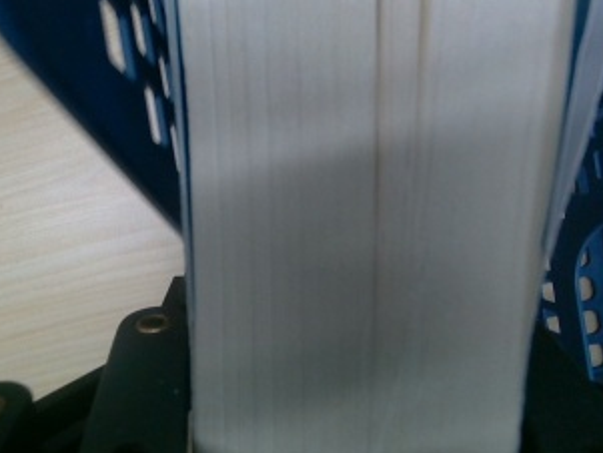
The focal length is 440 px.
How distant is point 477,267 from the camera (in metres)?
0.064

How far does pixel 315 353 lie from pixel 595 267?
0.320 meters

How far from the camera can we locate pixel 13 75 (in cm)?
28.1

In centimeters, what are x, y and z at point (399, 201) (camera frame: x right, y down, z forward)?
(1.3, -0.3, 6.1)

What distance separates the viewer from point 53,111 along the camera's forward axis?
0.284m

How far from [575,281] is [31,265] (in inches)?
12.95

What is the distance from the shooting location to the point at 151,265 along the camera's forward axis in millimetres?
294

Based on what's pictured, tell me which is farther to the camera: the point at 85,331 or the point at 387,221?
the point at 85,331

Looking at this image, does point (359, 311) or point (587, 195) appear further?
point (587, 195)

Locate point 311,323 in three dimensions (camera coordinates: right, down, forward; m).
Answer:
(0.001, 0.014, 0.064)

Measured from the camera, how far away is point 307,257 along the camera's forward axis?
0.062 metres

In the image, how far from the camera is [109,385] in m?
0.062

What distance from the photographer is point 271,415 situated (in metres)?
0.066

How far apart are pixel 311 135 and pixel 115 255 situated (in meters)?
0.269

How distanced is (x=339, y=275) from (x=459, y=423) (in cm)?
3.0

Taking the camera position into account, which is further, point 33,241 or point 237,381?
point 33,241

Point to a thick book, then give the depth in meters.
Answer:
(371, 233), 0.062 meters

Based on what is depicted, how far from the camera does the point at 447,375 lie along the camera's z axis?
0.221ft
